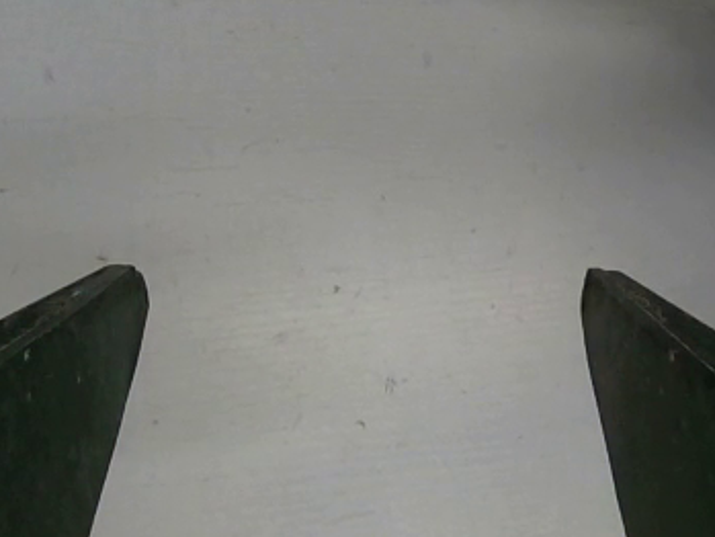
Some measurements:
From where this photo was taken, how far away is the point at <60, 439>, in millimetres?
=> The depth is 119mm.
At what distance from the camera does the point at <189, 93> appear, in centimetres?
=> Close to 35cm.
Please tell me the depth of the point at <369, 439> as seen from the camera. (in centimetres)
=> The camera is 33cm from the point at <369, 439>.
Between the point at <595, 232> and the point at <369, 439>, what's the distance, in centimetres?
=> ~14cm
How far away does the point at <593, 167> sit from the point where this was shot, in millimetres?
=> About 379mm.
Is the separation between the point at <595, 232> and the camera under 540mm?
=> yes
